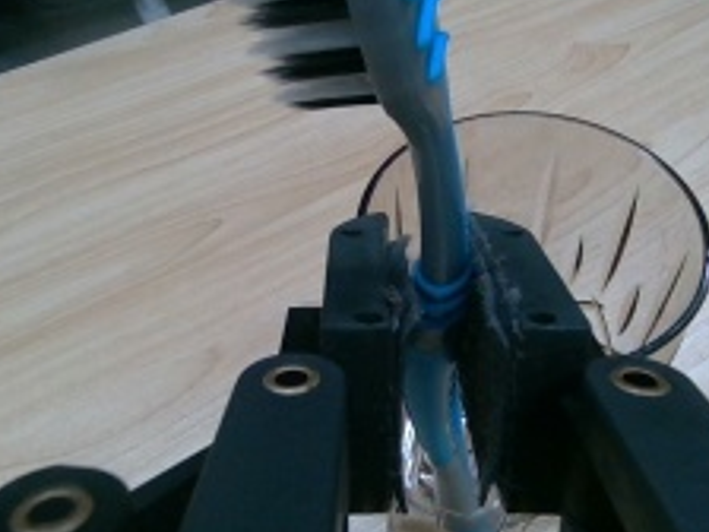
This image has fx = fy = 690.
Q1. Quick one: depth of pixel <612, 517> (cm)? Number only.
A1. 7.0

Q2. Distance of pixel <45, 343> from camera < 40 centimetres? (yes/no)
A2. yes

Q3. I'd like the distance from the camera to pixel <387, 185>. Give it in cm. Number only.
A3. 18.0

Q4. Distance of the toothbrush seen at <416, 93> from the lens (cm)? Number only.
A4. 7.9

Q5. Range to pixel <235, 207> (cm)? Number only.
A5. 30.4

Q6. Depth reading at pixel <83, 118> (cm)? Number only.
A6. 35.2

